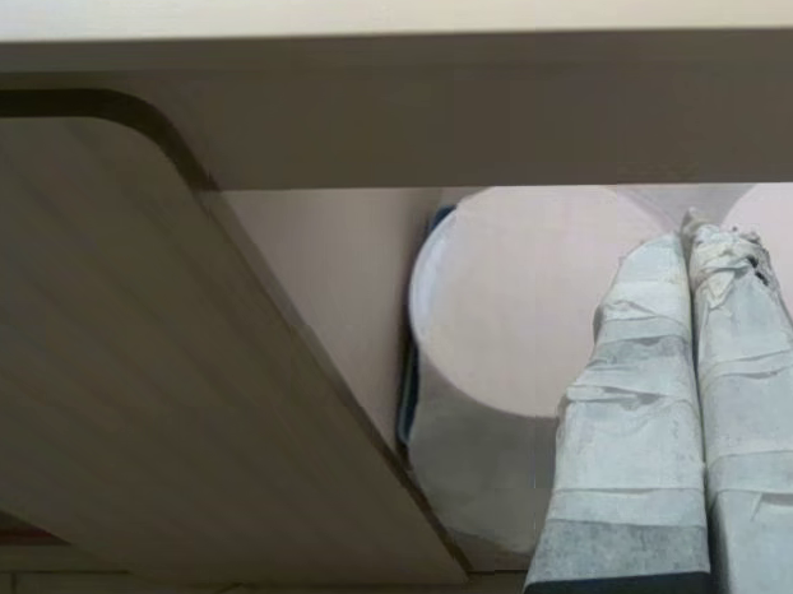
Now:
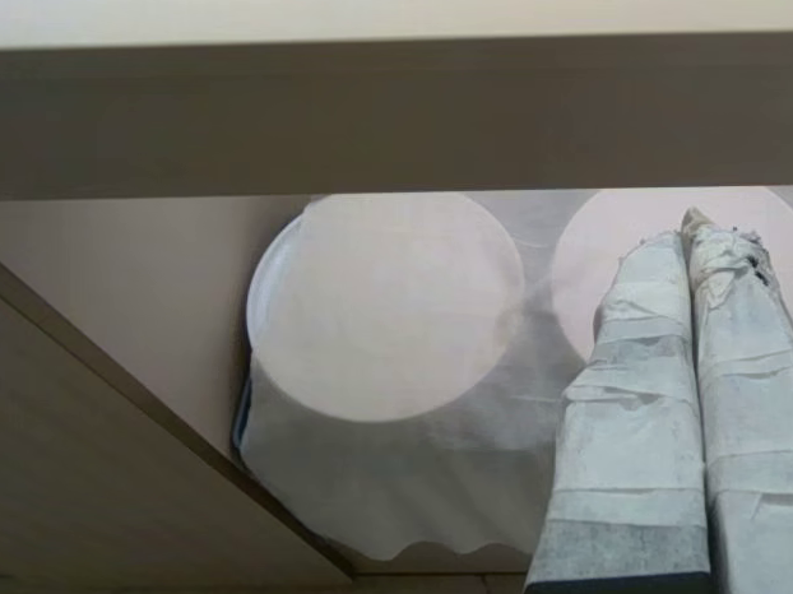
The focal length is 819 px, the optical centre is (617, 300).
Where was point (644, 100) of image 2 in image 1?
out of view
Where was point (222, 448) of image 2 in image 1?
[391, 443]
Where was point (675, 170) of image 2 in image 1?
out of view
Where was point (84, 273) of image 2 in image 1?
[307, 264]
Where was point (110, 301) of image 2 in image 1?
[322, 293]
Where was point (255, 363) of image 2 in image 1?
[423, 358]
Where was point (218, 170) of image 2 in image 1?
[527, 158]
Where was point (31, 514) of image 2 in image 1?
[178, 508]
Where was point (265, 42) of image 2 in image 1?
[654, 28]
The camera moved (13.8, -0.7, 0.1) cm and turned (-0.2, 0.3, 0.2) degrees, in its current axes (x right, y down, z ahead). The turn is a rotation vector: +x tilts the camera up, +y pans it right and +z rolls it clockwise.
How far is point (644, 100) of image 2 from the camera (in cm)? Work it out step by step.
Same point in image 1: out of view, so can't triangulate
Depth by eye ~ 32.3 cm
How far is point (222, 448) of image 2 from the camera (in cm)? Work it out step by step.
Same point in image 1: (391, 443)
Lens distortion: small
Without the rotation = (391, 443) rotated by (0.2, -0.3, -0.2) degrees = (387, 441)
Shift in x = 387 - 222 = 165 px
Pixels from centre = 387 - 617 = -230 px
Depth = (focal length * move right - pixels from centre * move ahead) / shift = (819 * 13.8 - (-230) * 0.1) / 165 = (11302.2 - (-23)) / 165 = 11325.2 / 165 = 68.6 cm
